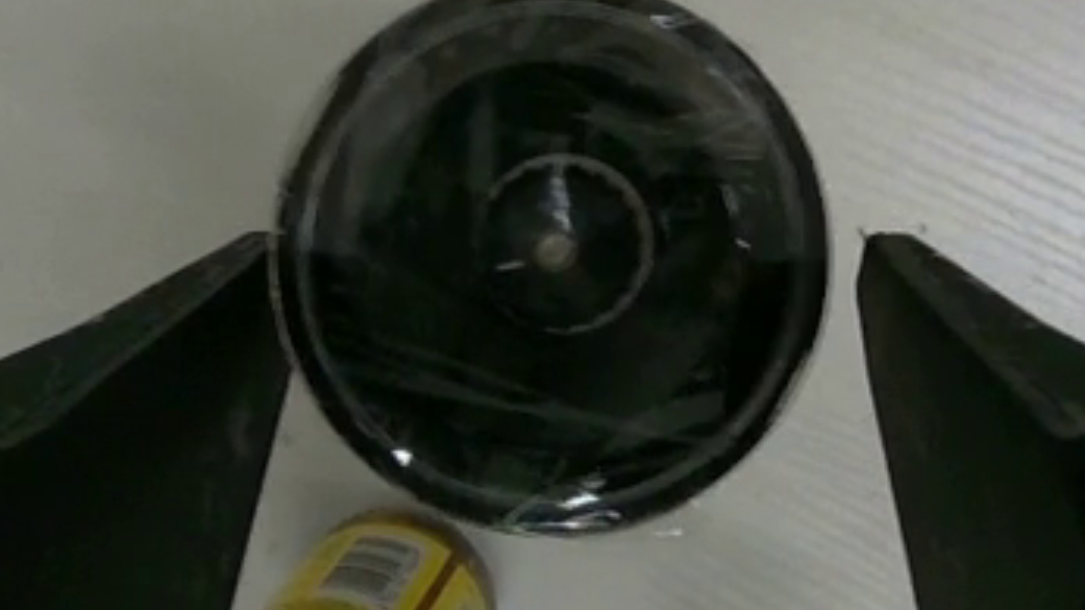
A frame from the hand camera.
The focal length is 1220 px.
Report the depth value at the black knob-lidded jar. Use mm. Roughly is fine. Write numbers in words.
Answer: one hundred thirty-three millimetres
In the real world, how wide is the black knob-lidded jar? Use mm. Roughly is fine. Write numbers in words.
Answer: sixty millimetres
